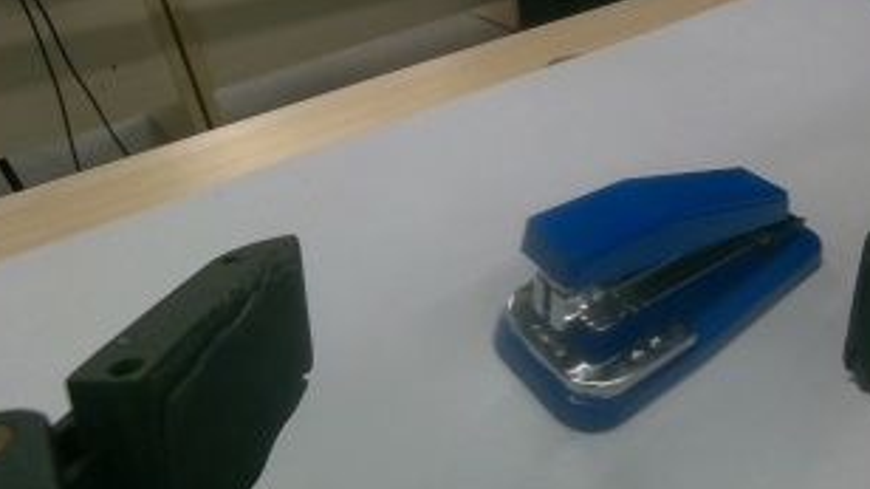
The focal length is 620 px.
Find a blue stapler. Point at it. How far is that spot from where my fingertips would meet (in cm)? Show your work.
Where the fingertips would meet: pixel (566, 264), depth ≈ 11.4 cm
Blue stapler: pixel (670, 255), depth ≈ 19.5 cm
Ahead = object depth − fingertip depth = 19.5 − 11.4 = 8.1 cm
Right of the fingertips ≈ 4.0 cm
Down from the fingertips ≈ 0.3 cm
Total distance = √(ahead² + right² + down²) = √(8.1² + 4.0² + 0.3²) = 9.0 cm
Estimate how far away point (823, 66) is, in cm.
39.4
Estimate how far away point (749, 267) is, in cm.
22.9
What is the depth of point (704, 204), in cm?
20.2
